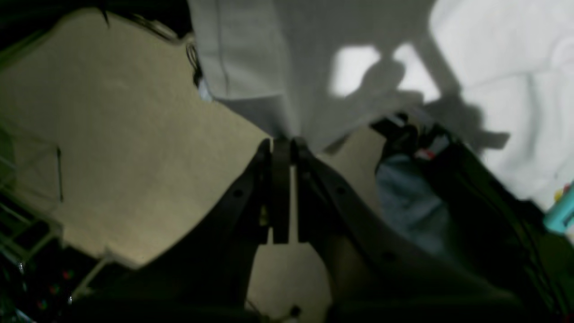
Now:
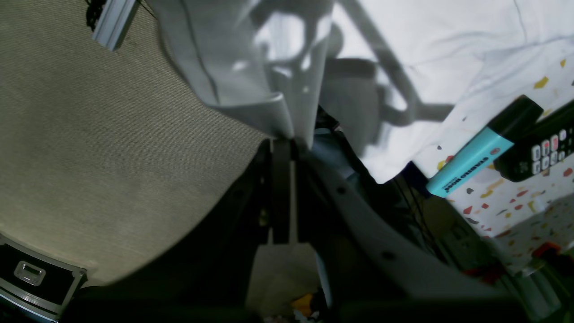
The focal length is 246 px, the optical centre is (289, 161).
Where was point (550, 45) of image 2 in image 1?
out of view
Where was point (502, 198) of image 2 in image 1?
out of view
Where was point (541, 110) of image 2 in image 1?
out of view
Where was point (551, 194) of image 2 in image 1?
out of view
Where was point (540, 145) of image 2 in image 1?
out of view
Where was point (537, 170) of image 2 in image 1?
out of view
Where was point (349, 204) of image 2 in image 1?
on the gripper
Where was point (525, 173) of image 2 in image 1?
out of view
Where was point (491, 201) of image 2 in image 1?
out of view
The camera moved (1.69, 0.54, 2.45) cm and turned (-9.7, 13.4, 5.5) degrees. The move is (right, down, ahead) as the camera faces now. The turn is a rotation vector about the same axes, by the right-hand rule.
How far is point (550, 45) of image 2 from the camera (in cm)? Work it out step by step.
Same point in image 1: out of view, so can't triangulate
Depth ≈ 17.2 cm
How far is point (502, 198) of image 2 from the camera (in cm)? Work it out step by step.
Same point in image 1: out of view, so can't triangulate
Depth ≈ 27.3 cm
